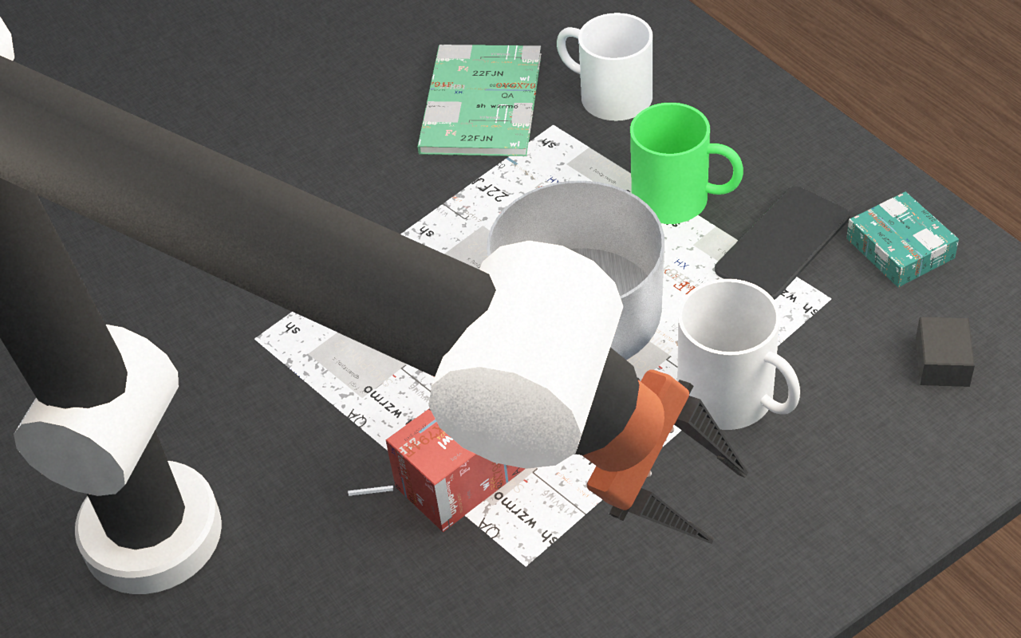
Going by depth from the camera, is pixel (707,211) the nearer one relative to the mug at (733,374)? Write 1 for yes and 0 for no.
0
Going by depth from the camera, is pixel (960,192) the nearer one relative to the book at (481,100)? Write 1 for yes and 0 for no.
0
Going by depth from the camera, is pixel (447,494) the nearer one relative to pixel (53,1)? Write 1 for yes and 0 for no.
1
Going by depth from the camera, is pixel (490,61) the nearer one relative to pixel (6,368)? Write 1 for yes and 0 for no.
0
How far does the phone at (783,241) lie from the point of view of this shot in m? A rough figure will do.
1.6
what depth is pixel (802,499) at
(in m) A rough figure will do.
1.4
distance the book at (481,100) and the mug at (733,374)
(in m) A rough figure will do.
0.5
